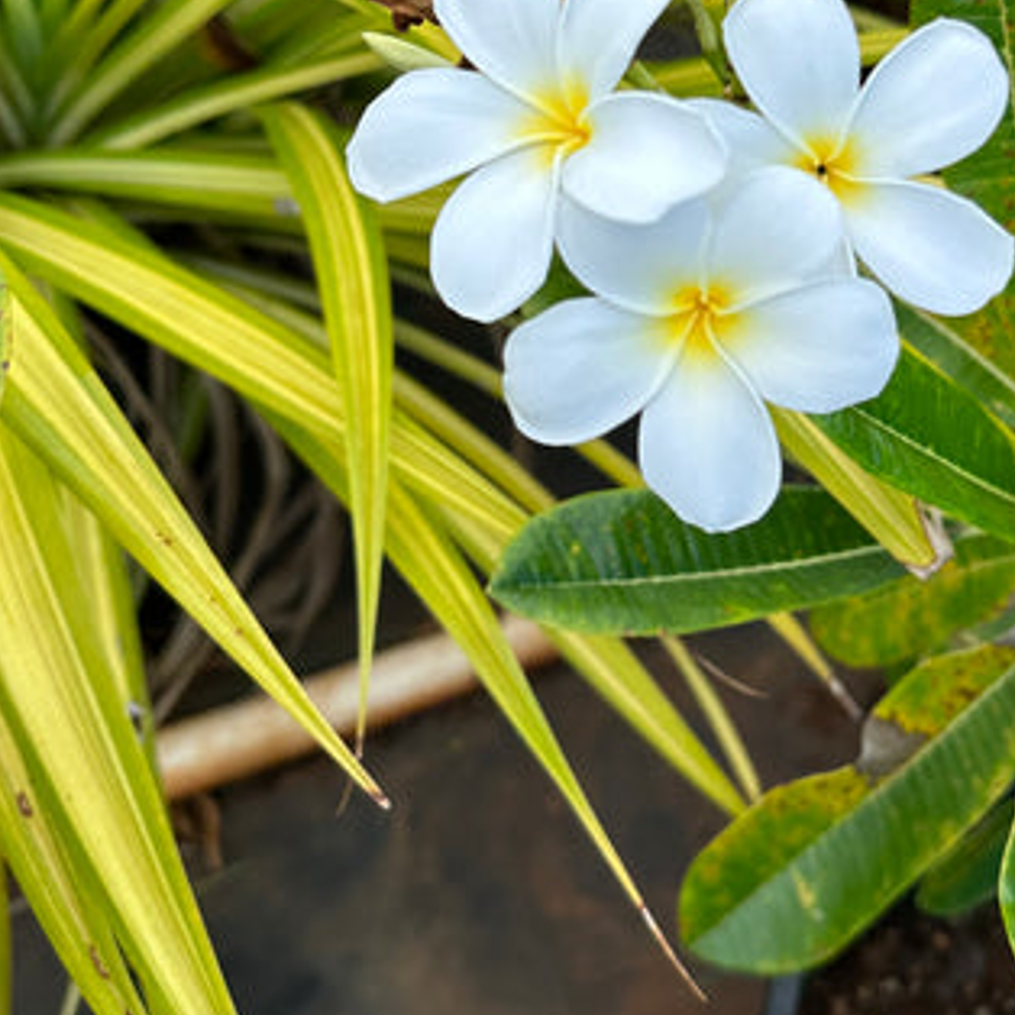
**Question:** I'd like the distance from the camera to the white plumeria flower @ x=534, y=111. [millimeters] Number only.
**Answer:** 399

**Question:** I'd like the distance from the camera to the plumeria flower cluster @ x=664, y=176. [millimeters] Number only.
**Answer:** 361

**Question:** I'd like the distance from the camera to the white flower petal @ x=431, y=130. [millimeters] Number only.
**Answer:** 391

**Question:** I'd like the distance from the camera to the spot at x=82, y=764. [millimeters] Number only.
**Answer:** 608

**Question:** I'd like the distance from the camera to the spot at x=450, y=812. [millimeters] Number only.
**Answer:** 959

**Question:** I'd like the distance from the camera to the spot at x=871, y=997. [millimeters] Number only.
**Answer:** 789

